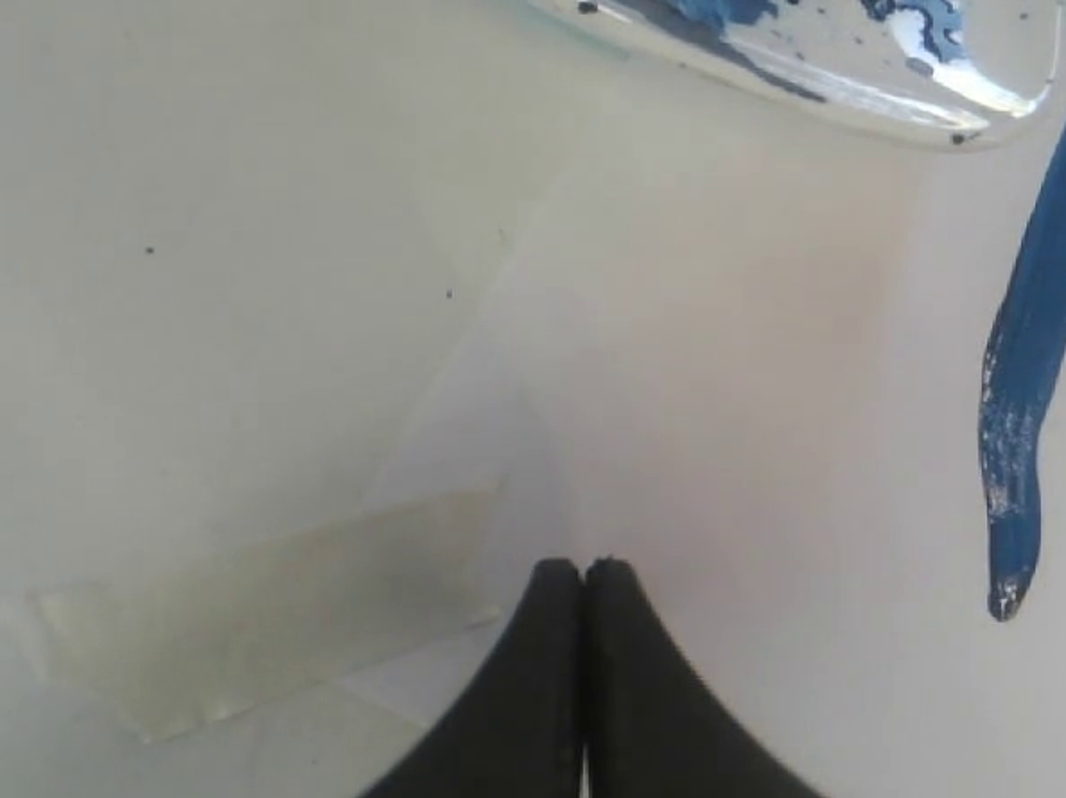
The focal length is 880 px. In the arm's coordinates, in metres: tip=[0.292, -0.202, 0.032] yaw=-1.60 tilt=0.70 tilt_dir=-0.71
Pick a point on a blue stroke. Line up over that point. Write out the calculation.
Blue stroke: at (1039, 343)
Where the gripper would land: (581, 625)
Gap right in the picture ~ 0.098 m
Gap up in the picture ~ 0.049 m
Picture right, in the arm's axes = (cos(yaw), sin(yaw)) = (cos(-1.60), sin(-1.60)) = (-0.029, -1.000)
Picture up, in the arm's axes = (-sin(yaw), cos(yaw)) = (1.000, -0.029)
Move = gap right * picture right + gap up * picture up = 0.098 * (-0.029, -1.000) + 0.049 * (1.000, -0.029) = (0.046, -0.099) m
Target = tip + move = (0.292, -0.202) + (0.046, -0.099) = (0.338, -0.301) m
Distance to move = sqrt(0.046**2 + (-0.099)**2) = 0.109 m
Lined up before moving (within 0.02 m)? 0.109 >= 0.02, so no
